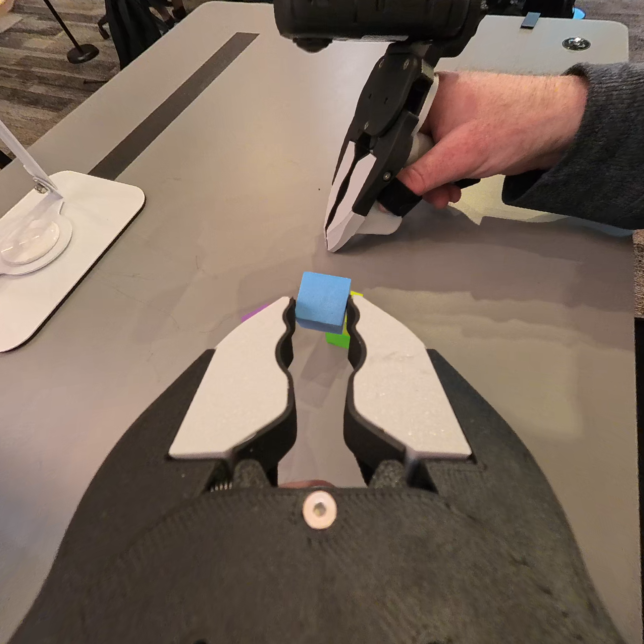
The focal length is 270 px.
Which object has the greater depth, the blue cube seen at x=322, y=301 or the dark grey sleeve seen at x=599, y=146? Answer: the dark grey sleeve
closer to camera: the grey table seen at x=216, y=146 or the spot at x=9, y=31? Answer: the grey table seen at x=216, y=146
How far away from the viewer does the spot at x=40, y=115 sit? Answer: 1.864m
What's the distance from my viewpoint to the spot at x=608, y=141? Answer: 0.180m
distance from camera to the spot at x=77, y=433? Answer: 0.222m
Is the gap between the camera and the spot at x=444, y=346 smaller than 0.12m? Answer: no
